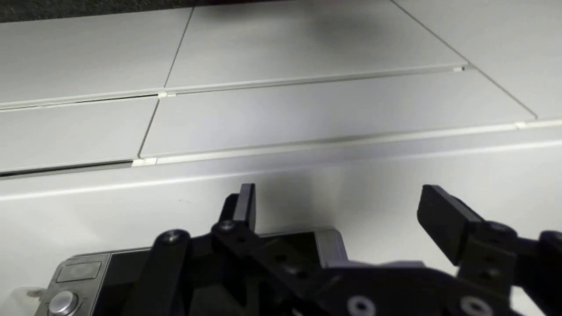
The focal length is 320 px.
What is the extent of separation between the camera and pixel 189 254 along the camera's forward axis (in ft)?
0.344

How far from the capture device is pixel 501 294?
0.082m

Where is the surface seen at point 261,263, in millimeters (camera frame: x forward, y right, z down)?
(91, -6, 29)

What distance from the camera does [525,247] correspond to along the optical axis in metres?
0.118

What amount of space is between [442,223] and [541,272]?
0.037 meters

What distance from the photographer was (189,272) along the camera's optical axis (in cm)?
10.6

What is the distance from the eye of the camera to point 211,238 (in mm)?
113

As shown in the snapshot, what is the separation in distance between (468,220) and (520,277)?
2.5 cm

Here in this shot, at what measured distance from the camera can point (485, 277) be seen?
8.9 cm

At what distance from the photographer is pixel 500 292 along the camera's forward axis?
0.270 feet

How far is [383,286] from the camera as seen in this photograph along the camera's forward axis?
8.2 centimetres

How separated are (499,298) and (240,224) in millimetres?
80

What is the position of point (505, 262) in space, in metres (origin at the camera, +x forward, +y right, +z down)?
(0.094, 0.065, 0.030)

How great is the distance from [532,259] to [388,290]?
73mm

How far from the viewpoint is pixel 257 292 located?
0.097 m

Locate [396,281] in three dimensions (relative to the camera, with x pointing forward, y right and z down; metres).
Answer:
(0.083, 0.030, 0.031)
